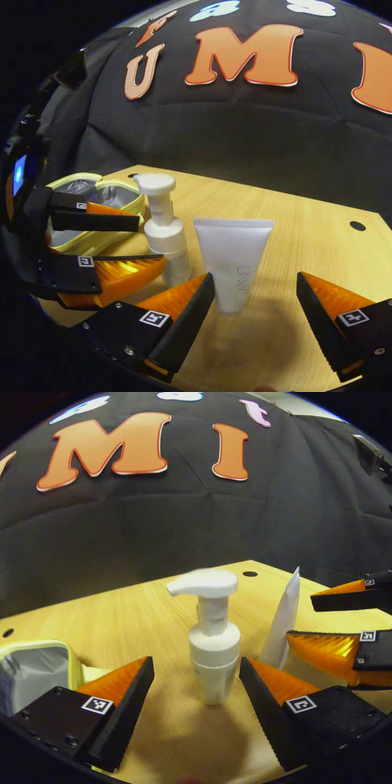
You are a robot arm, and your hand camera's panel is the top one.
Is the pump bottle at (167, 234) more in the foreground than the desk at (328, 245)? Yes.
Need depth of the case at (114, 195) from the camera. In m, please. 0.478 meters.
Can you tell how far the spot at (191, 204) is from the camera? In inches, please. 18.6 inches.
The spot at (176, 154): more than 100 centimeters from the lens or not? No.
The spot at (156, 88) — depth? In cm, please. 55.3 centimeters.
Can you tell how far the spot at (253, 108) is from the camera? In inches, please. 16.7 inches.
